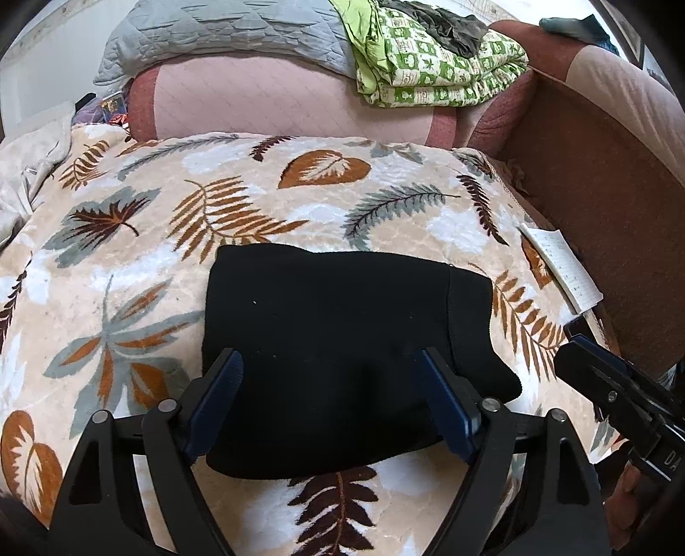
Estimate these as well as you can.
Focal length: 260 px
Is the separation between the leaf-patterned blanket @ (240, 200) and the camera under 57 cm? Yes.
what is distance of point (346, 123) to the camera
I need it in centimeters. It's 48.8 cm away.
What is the distance between the pink bolster @ (278, 99) and the leaf-patterned blanket @ (240, 200), measured point to point in centimeters? Roughly 30.2 cm.
From where this photo was taken, how far away is the pink bolster @ (278, 99) in centimeters? Maybe 43.3 cm.
Check whether point (338, 182) lies at a greater depth than point (497, 294). Yes.
Depth of point (345, 205) from the viewer in centimeters? Around 32.1 cm.
